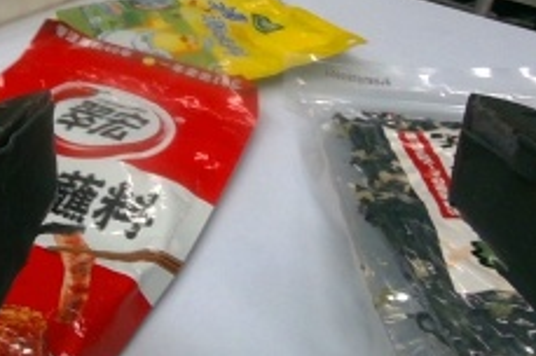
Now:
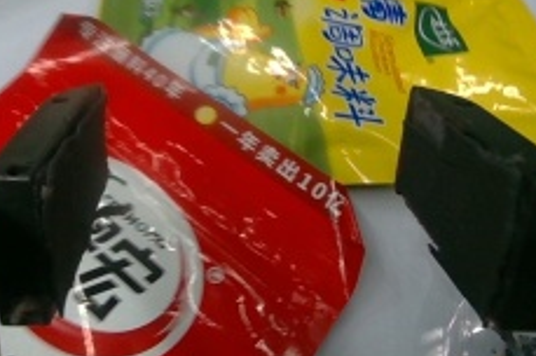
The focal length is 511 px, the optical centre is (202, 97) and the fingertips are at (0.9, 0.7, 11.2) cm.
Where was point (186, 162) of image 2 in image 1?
[144, 80]
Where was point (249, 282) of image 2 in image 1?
[199, 121]
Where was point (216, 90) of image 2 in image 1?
[151, 50]
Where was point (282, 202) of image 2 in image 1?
[206, 90]
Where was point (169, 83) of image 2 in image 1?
[121, 50]
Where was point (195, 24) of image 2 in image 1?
[127, 27]
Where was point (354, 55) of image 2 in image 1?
[224, 33]
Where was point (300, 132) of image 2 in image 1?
[205, 61]
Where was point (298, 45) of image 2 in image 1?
[192, 29]
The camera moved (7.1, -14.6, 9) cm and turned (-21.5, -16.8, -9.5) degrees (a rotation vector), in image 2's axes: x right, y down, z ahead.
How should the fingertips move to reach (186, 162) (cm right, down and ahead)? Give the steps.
In image 1: (144, 80)
Lens distortion: small
Without the rotation = (144, 80) rotated by (21.5, 16.8, 9.5) degrees = (319, -124)
Parallax in y = -124 − 162 = -286 px
Pixels from centre = -124 − 97 = -221 px
Depth = (focal length × move down − pixels from centre × move ahead) / parallax = (511 × (-14.6) − (-221) × 9) / (-286) = (-7460.6 − (-1989)) / (-286) = -5471.6 / (-286) = 19.1 cm
Right of the camera = (x − centre x) × depth / focal length = (186 − 202) × 19.1 / 511 = -0.6 cm
Down from the camera = (y − centre y) × depth / focal length = (162 − 97) × 19.1 / 511 = 2.4 cm
From the fingertips = (right, down, depth) − fingertips = (-0.6, 2.4, 19.1) − (0.9, 0.7, 11.2) = (-1.5, 1.7, 7.9) cm
Would the fingertips close on that exact spot? no
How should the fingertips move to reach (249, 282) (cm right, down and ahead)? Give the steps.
In image 1: (199, 121)
Lens distortion: small
Without the rotation = (199, 121) rotated by (21.5, 16.8, 9.5) degrees = (371, -68)
Parallax in y = -68 − 282 = -350 px
Pixels from centre = -68 − 97 = -165 px
Depth = (focal length × move down − pixels from centre × move ahead) / parallax = (511 × (-14.6) − (-165) × 9) / (-350) = (-7460.6 − (-1485)) / (-350) = -5975.6 / (-350) = 17.1 cm
Right of the camera = (x − centre x) × depth / focal length = (249 − 202) × 17.1 / 511 = 1.6 cm
Down from the camera = (y − centre y) × depth / focal length = (282 − 97) × 17.1 / 511 = 6.2 cm
From the fingertips = (right, down, depth) − fingertips = (1.6, 6.2, 17.1) − (0.9, 0.7, 11.2) = (0.7, 5.5, 5.9) cm
Would the fingertips close on that exact spot? no
